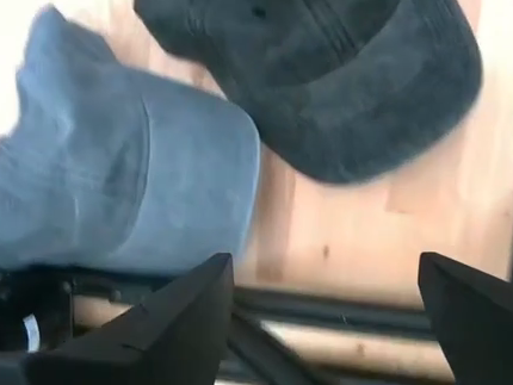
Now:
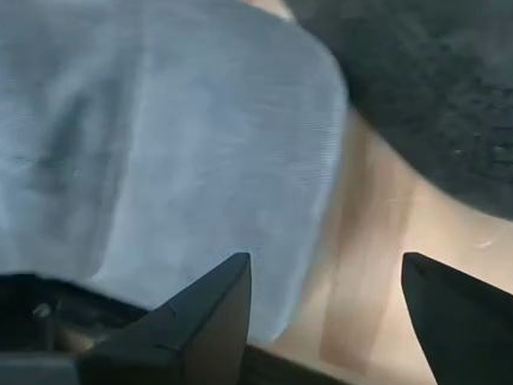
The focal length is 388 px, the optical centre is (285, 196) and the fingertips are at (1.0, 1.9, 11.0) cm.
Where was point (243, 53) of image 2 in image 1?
[205, 118]
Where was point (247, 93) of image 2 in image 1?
[210, 139]
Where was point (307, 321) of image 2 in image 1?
[247, 259]
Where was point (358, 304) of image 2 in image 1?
[274, 244]
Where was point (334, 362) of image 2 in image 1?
[264, 280]
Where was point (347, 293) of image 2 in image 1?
[268, 239]
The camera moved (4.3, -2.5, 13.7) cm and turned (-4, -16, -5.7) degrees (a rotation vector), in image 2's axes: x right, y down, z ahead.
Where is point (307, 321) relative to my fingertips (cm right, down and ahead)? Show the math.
In image 1: (247, 259)
Lens distortion: small
With the camera's turn undone = (247, 259) rotated by (4, 16, 5.7) degrees = (351, 233)
Disparity in y = 233 - 321 = -88 px
Pixels from centre = 233 - 196 = 37 px
Depth = (focal length · move down - pixels from centre · move ahead) / disparity = (388 · (-2.5) - 37 · 13.7) / (-88) = (-970 - 506.9) / (-88) = -1476.9 / (-88) = 16.8 cm
Right of the camera = (x - centre x) · depth / focal length = (307 - 285) · 16.8 / 388 = 1.0 cm
Down from the camera = (y - centre y) · depth / focal length = (321 - 196) · 16.8 / 388 = 5.4 cm
From the fingertips = (right, down, depth) - fingertips = (1.0, 5.4, 16.8) - (1.0, 1.9, 11.0) = (0.0, 3.5, 5.8) cm
If I closed now, would that point be between the fingertips? no
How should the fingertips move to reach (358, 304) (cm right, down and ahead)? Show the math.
In image 1: (274, 244)
Lens distortion: small
With the camera's turn undone = (274, 244) rotated by (4, 16, 5.7) degrees = (380, 222)
Disparity in y = 222 - 304 = -82 px
Pixels from centre = 222 - 196 = 26 px
Depth = (focal length · move down - pixels from centre · move ahead) / disparity = (388 · (-2.5) - 26 · 13.7) / (-82) = (-970 - 356.2) / (-82) = -1326.2 / (-82) = 16.2 cm
Right of the camera = (x - centre x) · depth / focal length = (358 - 285) · 16.2 / 388 = 3.0 cm
Down from the camera = (y - centre y) · depth / focal length = (304 - 196) · 16.2 / 388 = 4.5 cm
From the fingertips = (right, down, depth) - fingertips = (3.0, 4.5, 16.2) - (1.0, 1.9, 11.0) = (2.0, 2.6, 5.2) cm
If I closed now, would that point be between the fingertips? no
